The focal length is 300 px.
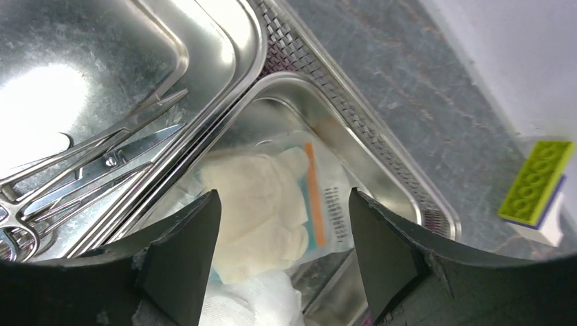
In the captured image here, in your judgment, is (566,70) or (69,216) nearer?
(69,216)

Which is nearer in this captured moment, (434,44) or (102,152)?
(102,152)

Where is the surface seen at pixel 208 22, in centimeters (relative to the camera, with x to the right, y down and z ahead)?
(-5.0, -8.9, 18.7)

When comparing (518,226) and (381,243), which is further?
(518,226)

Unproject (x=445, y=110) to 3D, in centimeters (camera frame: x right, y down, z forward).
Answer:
(14.7, -5.0, 27.8)

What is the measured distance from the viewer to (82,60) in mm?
167

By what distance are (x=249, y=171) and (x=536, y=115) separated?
1.021ft

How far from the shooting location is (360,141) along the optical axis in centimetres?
18.9

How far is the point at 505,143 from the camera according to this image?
1.025 ft

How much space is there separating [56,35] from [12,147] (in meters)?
0.065

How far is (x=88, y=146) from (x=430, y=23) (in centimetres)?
28.4

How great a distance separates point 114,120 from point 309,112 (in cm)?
12.2

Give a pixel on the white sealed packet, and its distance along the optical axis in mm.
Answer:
(327,204), 223 mm

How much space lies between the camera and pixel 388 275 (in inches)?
3.63

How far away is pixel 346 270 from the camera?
251mm

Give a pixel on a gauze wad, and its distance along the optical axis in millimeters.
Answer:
(252,303), 201 millimeters

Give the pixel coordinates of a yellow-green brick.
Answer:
(537, 180)

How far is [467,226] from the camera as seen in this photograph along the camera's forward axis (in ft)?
0.996

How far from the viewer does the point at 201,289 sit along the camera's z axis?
11.5 cm

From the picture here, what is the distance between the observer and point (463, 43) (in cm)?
28.0
